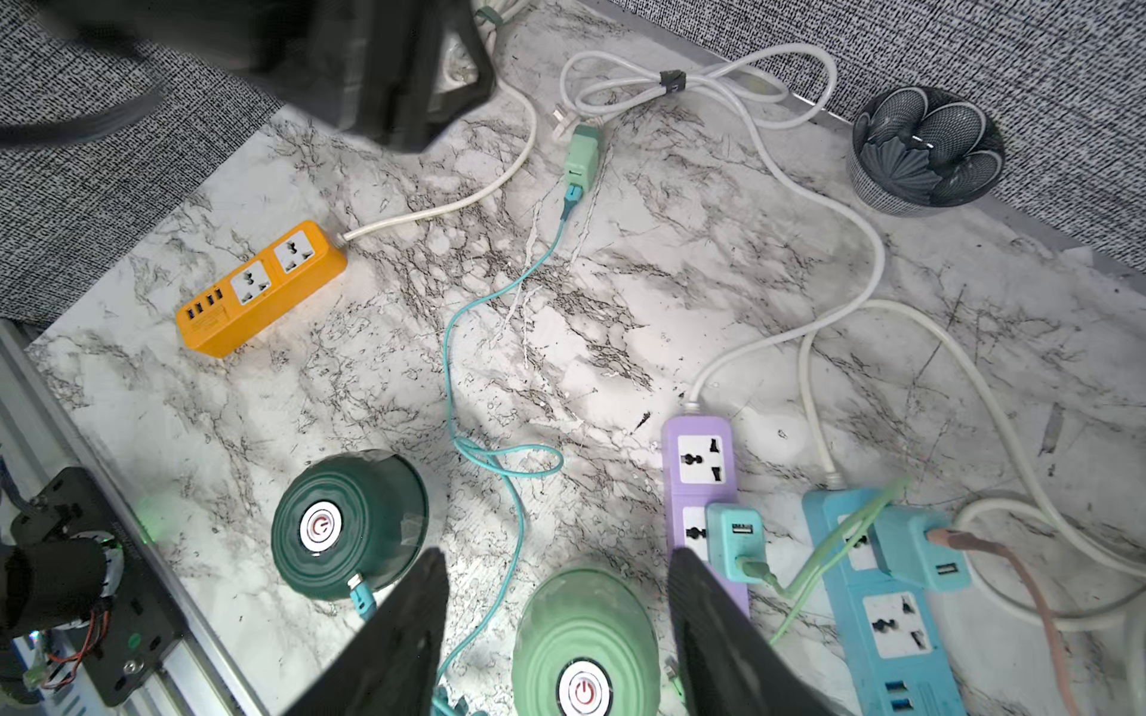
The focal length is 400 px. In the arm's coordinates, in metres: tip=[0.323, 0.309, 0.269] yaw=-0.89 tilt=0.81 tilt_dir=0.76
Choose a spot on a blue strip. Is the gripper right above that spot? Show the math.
Blue strip: pixel (879, 606)
Going straight down, the gripper lands at: (583, 524)
Gap right in the image ≈ 0.202 m
Gap up in the image ≈ -0.044 m
Image right, in the arm's axes = (cos(yaw), sin(yaw)) = (cos(-0.89), sin(-0.89)) = (0.629, -0.777)
Image up, in the arm's axes = (-sin(yaw), cos(yaw)) = (0.777, 0.629)
Move = gap right × image right + gap up × image up = 0.202 × (0.629, -0.777) + (-0.044) × (0.777, 0.629) = (0.093, -0.185) m
Target = tip + move = (0.323, 0.309) + (0.093, -0.185) = (0.416, 0.124) m
Length of the move = √(0.093² + (-0.185)²) = 0.207 m
Lined up (within 0.02 m)? 0.207 ≥ 0.02, so no
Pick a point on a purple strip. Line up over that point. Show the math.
Purple strip: pixel (697, 471)
Going straight down, the gripper lands at: (583, 524)
Gap right in the image ≈ 0.089 m
Gap up in the image ≈ 0.039 m
Image right, in the arm's axes = (cos(yaw), sin(yaw)) = (cos(-0.89), sin(-0.89)) = (0.629, -0.777)
Image up, in the arm's axes = (-sin(yaw), cos(yaw)) = (0.777, 0.629)
Move = gap right × image right + gap up × image up = 0.089 × (0.629, -0.777) + 0.039 × (0.777, 0.629) = (0.086, -0.045) m
Target = tip + move = (0.323, 0.309) + (0.086, -0.045) = (0.409, 0.264) m
Length of the move = √(0.086² + (-0.045)²) = 0.097 m
Lined up before moving (within 0.02 m)? 0.097 ≥ 0.02, so no
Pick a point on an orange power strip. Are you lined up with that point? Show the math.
Orange power strip: pixel (261, 289)
Going straight down, the gripper lands at: (583, 524)
Gap right in the image ≈ -0.314 m
Gap up in the image ≈ 0.197 m
Image right, in the arm's axes = (cos(yaw), sin(yaw)) = (cos(-0.89), sin(-0.89)) = (0.629, -0.777)
Image up, in the arm's axes = (-sin(yaw), cos(yaw)) = (0.777, 0.629)
Move = gap right × image right + gap up × image up = -0.314 × (0.629, -0.777) + 0.197 × (0.777, 0.629) = (-0.044, 0.368) m
Target = tip + move = (0.323, 0.309) + (-0.044, 0.368) = (0.279, 0.677) m
Length of the move = √((-0.044)² + 0.368²) = 0.371 m
Lined up (within 0.02 m)? 0.371 ≥ 0.02, so no
